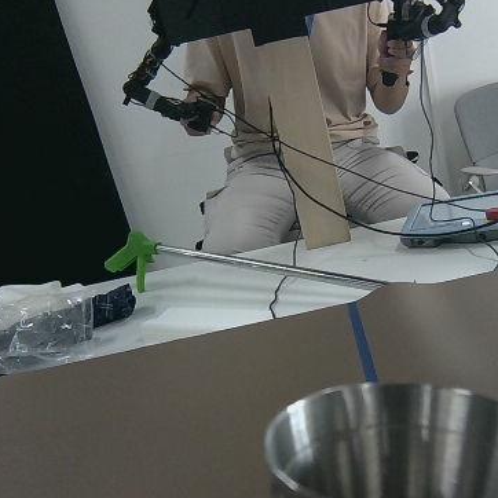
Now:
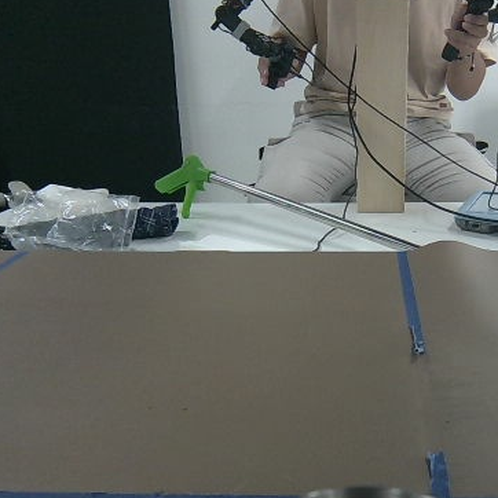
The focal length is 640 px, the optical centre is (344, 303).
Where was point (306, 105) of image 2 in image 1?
[235, 149]
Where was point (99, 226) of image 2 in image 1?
[58, 327]
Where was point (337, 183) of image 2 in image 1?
[282, 221]
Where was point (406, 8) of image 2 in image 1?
[308, 50]
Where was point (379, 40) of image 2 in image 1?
[290, 85]
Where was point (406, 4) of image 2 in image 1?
[307, 46]
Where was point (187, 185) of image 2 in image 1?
[137, 259]
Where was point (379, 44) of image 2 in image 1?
[291, 88]
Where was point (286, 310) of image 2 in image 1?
[253, 395]
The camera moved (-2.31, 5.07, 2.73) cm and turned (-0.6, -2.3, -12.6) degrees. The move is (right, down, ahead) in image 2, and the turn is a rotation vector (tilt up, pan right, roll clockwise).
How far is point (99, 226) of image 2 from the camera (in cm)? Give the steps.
In image 1: (58, 327)
Lens distortion: small
Corrected for the turn = (58, 327) rotated by (0.6, 2.3, 12.6) degrees = (90, 261)
Disparity in y = 261 - 226 = 35 px
Pixels from centre = 261 - 303 = -42 px
Depth = (focal length * move down - pixels from centre * move ahead) / disparity = (640 * 5.07 - (-42) * 2.73) / 35 = (3244.8 - (-114.66)) / 35 = 3359.46 / 35 = 96.0 cm
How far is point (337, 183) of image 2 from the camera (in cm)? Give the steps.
In image 1: (282, 221)
Lens distortion: small
Corrected for the turn = (282, 221) rotated by (0.6, 2.3, 12.6) degrees = (328, 206)
Disparity in y = 206 - 183 = 23 px
Pixels from centre = 206 - 303 = -97 px
Depth = (focal length * move down - pixels from centre * move ahead) / disparity = (640 * 5.07 - (-97) * 2.73) / 23 = (3244.8 - (-264.81)) / 23 = 3509.61 / 23 = 152.6 cm
